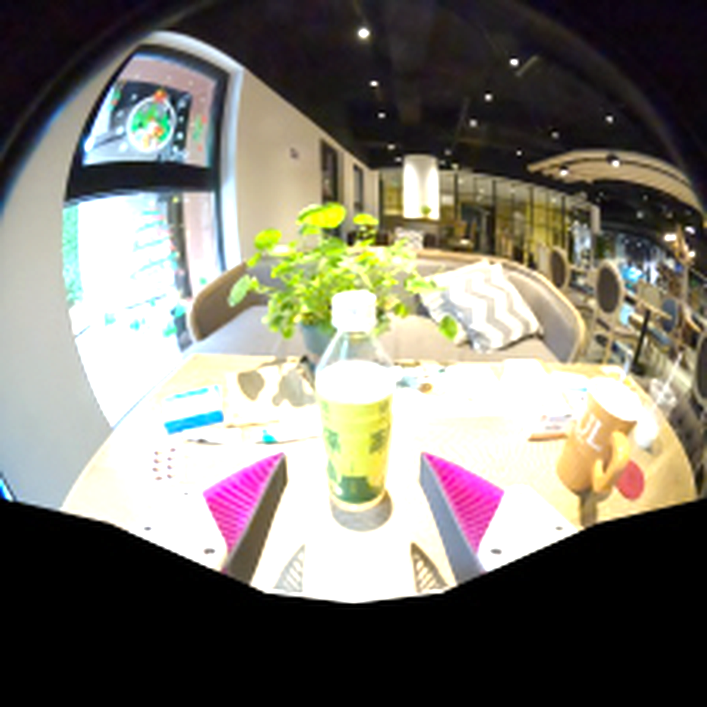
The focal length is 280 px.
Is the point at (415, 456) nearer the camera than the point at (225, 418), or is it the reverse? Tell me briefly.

That's the point at (415, 456).

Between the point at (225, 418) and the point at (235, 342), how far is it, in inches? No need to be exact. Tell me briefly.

Approximately 30 in.

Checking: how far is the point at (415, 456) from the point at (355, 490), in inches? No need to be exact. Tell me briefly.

roughly 5 in

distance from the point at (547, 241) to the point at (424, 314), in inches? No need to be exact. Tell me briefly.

Straight line: 232 in.

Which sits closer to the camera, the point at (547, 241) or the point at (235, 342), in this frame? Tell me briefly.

The point at (235, 342), by the look of it.

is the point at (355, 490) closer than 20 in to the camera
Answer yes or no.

yes

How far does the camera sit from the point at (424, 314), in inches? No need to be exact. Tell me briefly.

Around 54 in.

